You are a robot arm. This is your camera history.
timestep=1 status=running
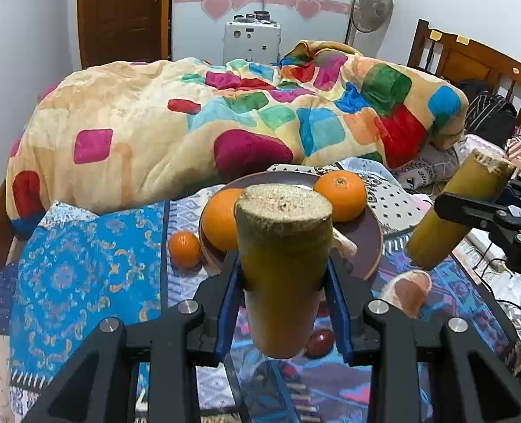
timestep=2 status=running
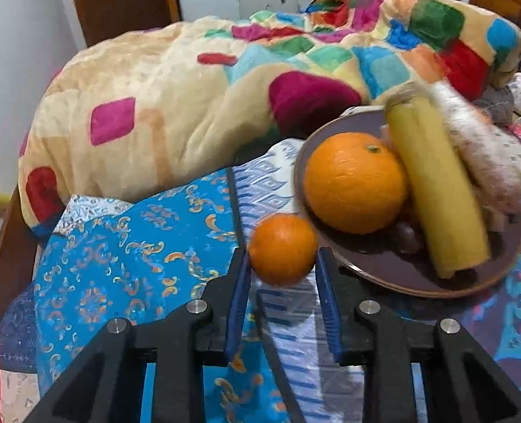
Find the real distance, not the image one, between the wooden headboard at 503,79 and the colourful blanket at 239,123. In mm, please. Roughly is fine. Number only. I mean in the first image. 1334
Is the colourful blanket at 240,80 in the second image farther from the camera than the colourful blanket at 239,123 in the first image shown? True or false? false
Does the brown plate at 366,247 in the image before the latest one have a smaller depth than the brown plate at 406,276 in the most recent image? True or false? false
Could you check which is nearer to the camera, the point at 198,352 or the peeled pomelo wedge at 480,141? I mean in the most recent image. point at 198,352
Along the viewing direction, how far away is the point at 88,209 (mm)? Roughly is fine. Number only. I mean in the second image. 283
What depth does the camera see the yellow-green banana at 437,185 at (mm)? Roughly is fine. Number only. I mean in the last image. 116
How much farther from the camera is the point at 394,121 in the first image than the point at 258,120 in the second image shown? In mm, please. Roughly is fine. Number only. 255
